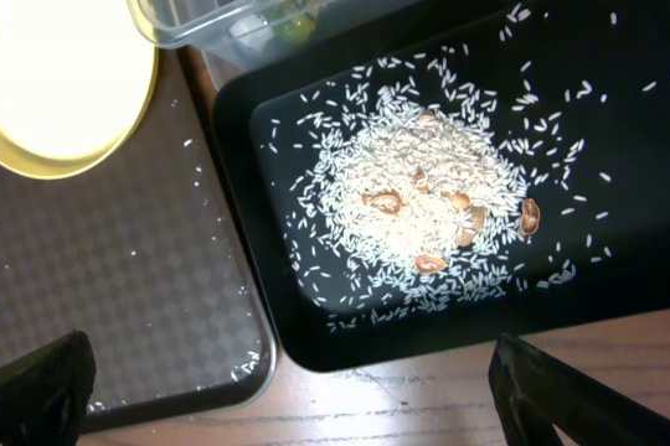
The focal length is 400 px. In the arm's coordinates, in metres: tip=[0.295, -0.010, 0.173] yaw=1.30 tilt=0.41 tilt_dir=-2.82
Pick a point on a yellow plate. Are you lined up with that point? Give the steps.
Yellow plate: pixel (55, 67)
Spot straight below the gripper: (352, 251)
Gap right in the image ≈ -0.229 m
Gap up in the image ≈ 0.134 m
Image right, in the arm's axes = (cos(yaw), sin(yaw)) = (cos(1.30), sin(1.30)) = (0.267, 0.964)
Image up, in the arm's axes = (-sin(yaw), cos(yaw)) = (-0.964, 0.267)
Move = gap right × image right + gap up × image up = -0.229 × (0.267, 0.964) + 0.134 × (-0.964, 0.267) = (-0.190, -0.185) m
Target = tip + move = (0.295, -0.010) + (-0.190, -0.185) = (0.105, -0.195) m
Distance to move = √((-0.190)² + (-0.185)²) = 0.265 m
Lined up (within 0.02 m)? 0.265 ≥ 0.02, so no
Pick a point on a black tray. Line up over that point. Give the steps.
Black tray: pixel (628, 55)
Spot straight below the gripper: (352, 251)
Gap right in the image ≈ 0.147 m
Gap up in the image ≈ 0.116 m
Image right, in the arm's axes = (cos(yaw), sin(yaw)) = (cos(1.30), sin(1.30)) = (0.267, 0.964)
Image up, in the arm's axes = (-sin(yaw), cos(yaw)) = (-0.964, 0.267)
Move = gap right × image right + gap up × image up = 0.147 × (0.267, 0.964) + 0.116 × (-0.964, 0.267) = (-0.073, 0.173) m
Target = tip + move = (0.295, -0.010) + (-0.073, 0.173) = (0.222, 0.163) m
Distance to move = √((-0.073)² + 0.173²) = 0.188 m
Already lined up (within 0.02 m)? 0.188 ≥ 0.02, so no
